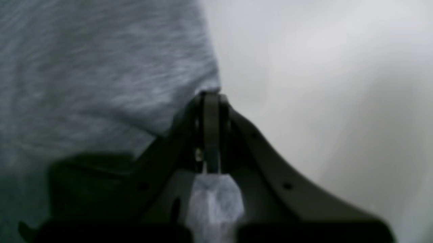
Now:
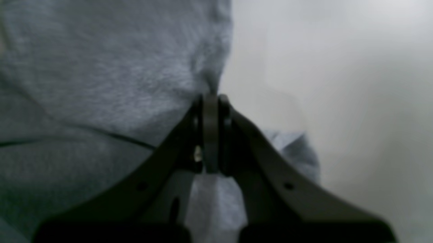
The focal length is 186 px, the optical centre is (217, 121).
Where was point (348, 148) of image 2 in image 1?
hidden
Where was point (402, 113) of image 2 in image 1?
[348, 153]
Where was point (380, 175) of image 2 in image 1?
hidden
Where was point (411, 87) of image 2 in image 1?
[360, 130]
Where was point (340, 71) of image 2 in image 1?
[303, 106]
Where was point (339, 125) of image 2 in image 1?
[293, 160]
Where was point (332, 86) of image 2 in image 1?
[292, 120]
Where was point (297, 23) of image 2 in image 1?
[268, 45]
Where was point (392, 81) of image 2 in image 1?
[346, 123]
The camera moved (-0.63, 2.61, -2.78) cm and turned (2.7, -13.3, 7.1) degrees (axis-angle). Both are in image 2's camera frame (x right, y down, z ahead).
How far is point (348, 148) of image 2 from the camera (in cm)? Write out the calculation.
Same point in image 1: hidden, so can't triangulate
Depth by eye ≈ 16.7 cm
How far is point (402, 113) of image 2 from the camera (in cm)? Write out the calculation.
Same point in image 1: (348, 153)
Lens distortion: small
Without the rotation = (348, 153) rotated by (-2.7, 13.3, -7.1) degrees = (433, 147)
Disparity in y = 147 - 113 = 34 px
Pixels from centre = 147 - 121 = 26 px
Depth = (focal length × move down - pixels from centre × move ahead) / disparity = (186 × 2.61 - 26 × (-2.78)) / 34 = (485.46 - (-72.28)) / 34 = 557.74 / 34 = 16.4 cm
